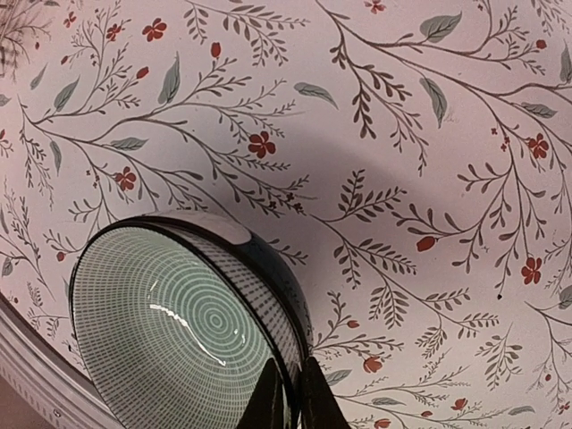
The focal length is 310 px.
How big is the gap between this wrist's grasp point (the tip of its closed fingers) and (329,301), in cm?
7.2

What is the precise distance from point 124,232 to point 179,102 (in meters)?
0.09

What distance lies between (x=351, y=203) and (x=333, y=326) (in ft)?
0.23

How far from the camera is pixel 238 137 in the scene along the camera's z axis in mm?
157

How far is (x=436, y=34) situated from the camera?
13.5 centimetres

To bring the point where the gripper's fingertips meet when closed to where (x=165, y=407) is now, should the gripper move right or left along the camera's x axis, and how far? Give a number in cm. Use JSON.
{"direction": "left", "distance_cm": 6.1}

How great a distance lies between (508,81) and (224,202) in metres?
0.18

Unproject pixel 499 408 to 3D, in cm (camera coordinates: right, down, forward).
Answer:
(15.9, 14.8, 15.7)

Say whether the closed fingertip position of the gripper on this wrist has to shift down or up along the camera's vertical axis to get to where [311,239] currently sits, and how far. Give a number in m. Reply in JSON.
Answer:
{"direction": "up", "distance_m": 0.039}

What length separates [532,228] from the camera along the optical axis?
14.1 cm

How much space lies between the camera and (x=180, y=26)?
0.15m

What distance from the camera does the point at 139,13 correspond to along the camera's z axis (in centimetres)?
15.4

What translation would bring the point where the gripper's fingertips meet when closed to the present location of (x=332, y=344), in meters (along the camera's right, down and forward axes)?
(0.025, 0.024, 0.072)

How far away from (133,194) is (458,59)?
0.20m

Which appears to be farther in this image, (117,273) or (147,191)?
(147,191)

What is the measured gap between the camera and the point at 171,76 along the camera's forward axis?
157 millimetres

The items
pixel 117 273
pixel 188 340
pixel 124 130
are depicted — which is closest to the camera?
pixel 117 273

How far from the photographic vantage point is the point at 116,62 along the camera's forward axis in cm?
16.0

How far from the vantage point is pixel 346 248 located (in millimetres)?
157

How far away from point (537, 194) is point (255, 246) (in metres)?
0.16

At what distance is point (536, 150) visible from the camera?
135 millimetres

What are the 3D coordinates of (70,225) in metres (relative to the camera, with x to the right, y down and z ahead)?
(-0.155, 0.009, 0.180)

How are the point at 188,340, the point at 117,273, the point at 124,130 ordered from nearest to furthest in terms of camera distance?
the point at 117,273
the point at 188,340
the point at 124,130

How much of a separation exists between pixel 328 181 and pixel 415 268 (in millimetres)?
67

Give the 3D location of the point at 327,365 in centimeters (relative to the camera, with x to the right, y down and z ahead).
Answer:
(2.4, 9.3, 16.8)

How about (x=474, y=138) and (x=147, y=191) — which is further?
(x=147, y=191)
